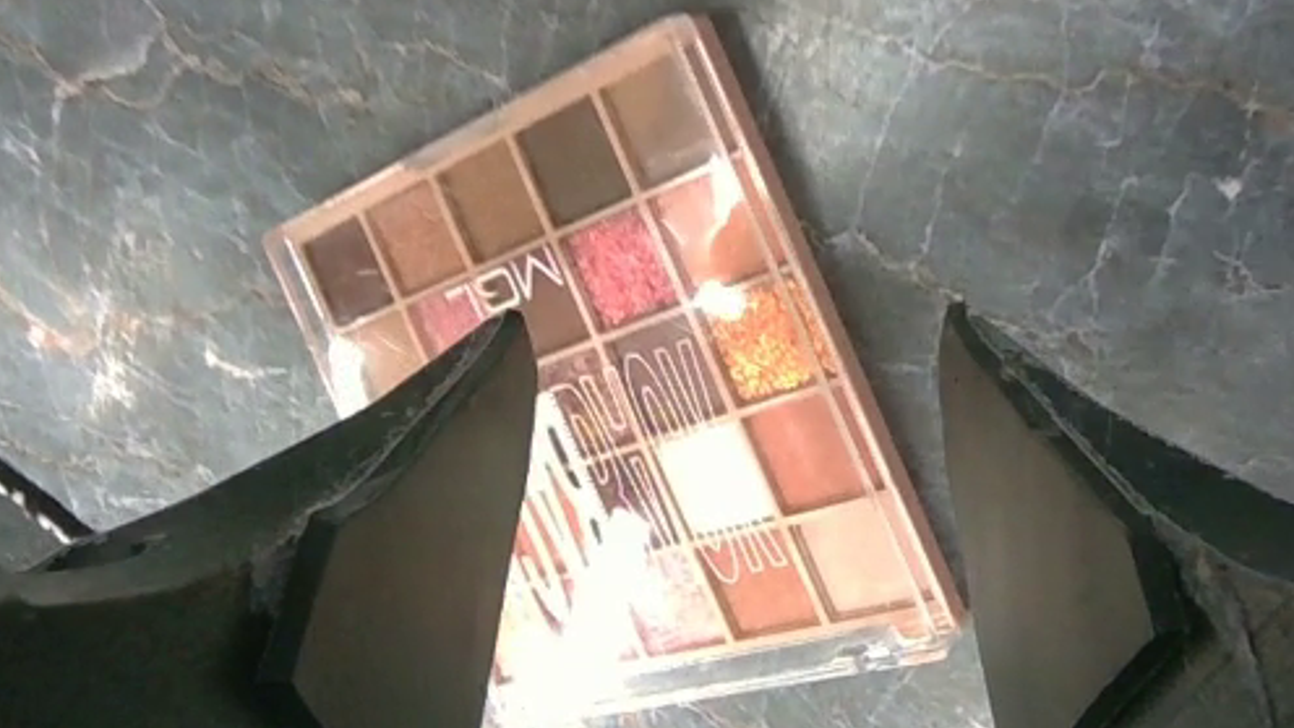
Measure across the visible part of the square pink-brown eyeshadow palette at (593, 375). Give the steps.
Physical size ≈ 11.2 cm
Edges: (482, 119), (729, 689)
Size in the image = √((729 − 482)² + (689 − 119)²) = 621 px
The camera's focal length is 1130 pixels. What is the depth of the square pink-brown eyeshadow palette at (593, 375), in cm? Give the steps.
Distance from the camera = focal length × physical size ÷ size in the image = 1130 × 11.2 ÷ 621 = 20.4 cm
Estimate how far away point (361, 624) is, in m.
0.08
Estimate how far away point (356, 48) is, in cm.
20.9
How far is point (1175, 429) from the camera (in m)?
0.16
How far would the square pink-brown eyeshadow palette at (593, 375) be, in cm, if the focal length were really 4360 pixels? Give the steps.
Distance from the camera = focal length × physical size ÷ size in the image = 4360 × 11.2 ÷ 621 = 78.6 cm
